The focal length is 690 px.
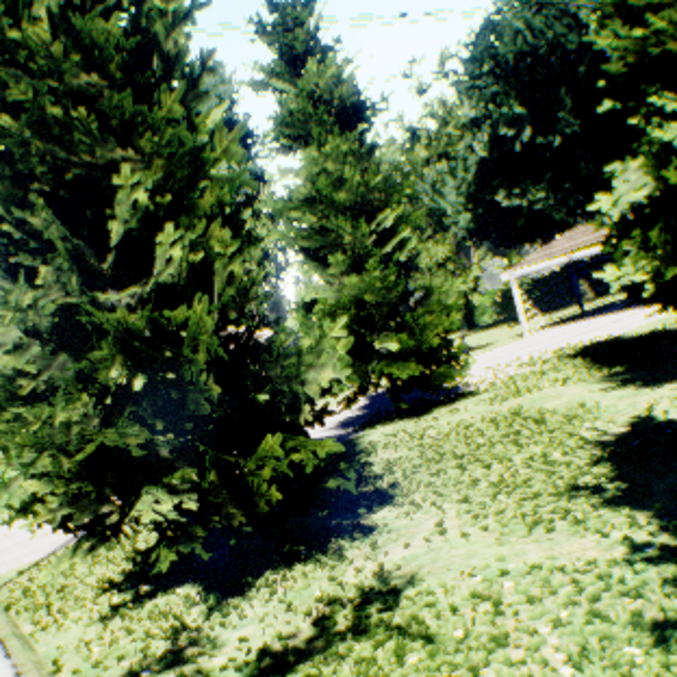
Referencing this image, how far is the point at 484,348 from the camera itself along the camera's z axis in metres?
41.0

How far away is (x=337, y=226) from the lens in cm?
2038

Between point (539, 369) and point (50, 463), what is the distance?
1866 cm

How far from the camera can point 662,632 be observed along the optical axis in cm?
506

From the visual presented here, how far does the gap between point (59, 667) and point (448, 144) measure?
6089 centimetres

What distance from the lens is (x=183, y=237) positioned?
8.52 m

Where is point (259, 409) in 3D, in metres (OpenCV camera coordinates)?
(-1.06, 0.96, 9.04)

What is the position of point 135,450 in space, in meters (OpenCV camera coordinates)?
(-2.19, 1.21, 7.18)

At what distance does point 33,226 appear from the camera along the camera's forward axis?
27.1 ft

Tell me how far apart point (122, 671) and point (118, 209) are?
5.18 meters

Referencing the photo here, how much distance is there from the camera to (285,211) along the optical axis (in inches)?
793

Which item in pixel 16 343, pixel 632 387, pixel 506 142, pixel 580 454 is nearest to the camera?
pixel 16 343

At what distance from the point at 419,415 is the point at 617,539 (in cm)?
1354

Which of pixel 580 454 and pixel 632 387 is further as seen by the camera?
pixel 632 387

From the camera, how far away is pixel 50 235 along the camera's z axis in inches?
305

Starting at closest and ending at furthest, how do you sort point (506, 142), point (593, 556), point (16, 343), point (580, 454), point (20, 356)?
point (593, 556), point (20, 356), point (16, 343), point (580, 454), point (506, 142)

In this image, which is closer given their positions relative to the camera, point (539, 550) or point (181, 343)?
point (539, 550)

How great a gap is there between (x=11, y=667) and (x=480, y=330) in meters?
59.5

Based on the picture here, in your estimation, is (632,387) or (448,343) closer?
(632,387)

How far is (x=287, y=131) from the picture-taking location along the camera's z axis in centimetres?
2017

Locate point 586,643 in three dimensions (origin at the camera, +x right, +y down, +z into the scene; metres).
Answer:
(1.85, 2.30, 5.12)

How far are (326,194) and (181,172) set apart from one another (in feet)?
38.3

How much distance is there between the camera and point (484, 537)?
8.33 m
